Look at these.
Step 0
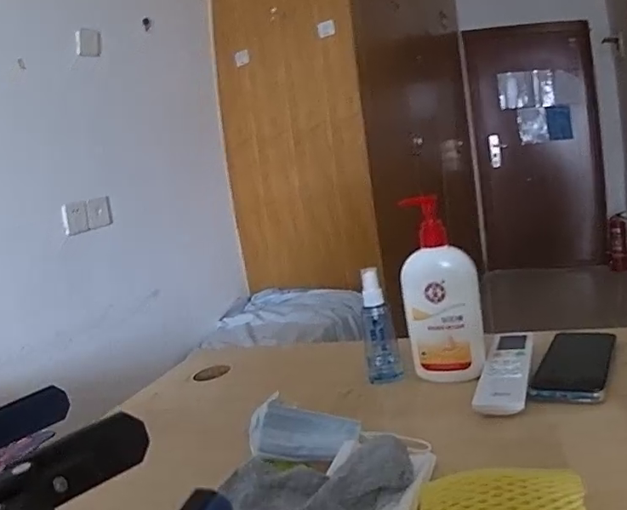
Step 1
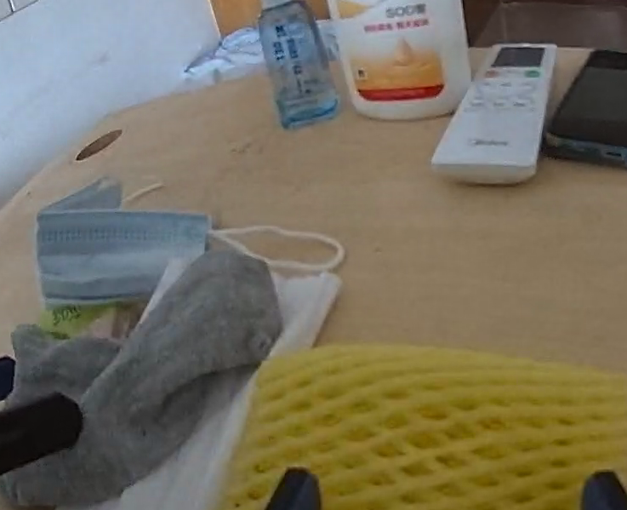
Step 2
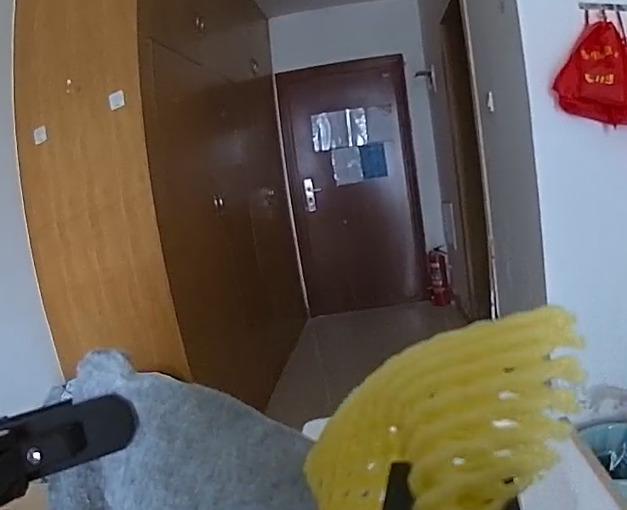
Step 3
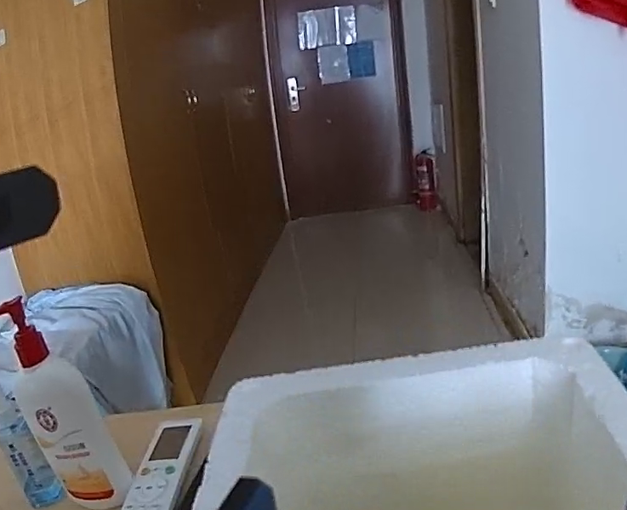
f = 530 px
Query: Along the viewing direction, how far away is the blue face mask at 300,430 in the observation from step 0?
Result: approximately 0.42 m
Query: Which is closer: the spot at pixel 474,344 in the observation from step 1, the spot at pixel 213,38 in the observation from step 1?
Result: the spot at pixel 474,344 in the observation from step 1
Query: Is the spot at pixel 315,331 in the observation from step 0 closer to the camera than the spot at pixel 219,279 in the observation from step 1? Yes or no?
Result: no
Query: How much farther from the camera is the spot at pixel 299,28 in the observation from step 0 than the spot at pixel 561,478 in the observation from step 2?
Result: 1.61 m
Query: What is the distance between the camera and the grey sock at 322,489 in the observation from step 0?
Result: approximately 0.34 m
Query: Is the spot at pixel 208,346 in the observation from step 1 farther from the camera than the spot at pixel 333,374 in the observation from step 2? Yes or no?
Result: no
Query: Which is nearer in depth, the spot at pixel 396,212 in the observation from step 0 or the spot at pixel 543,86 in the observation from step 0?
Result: the spot at pixel 396,212 in the observation from step 0
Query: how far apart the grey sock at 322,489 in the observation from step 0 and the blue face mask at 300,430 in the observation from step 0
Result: approximately 0.08 m
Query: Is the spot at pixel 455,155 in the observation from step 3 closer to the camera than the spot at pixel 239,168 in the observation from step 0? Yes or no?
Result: no
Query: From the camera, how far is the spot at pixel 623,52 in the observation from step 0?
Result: approximately 2.95 m
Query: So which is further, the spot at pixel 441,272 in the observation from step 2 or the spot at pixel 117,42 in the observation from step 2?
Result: the spot at pixel 441,272 in the observation from step 2
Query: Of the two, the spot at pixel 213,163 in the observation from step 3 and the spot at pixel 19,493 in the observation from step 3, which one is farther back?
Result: the spot at pixel 213,163 in the observation from step 3
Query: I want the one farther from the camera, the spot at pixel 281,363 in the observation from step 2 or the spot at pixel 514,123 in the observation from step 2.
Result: the spot at pixel 281,363 in the observation from step 2
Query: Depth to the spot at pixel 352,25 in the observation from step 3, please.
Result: approximately 3.72 m
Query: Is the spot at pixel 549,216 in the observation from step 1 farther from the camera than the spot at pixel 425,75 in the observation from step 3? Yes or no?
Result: no
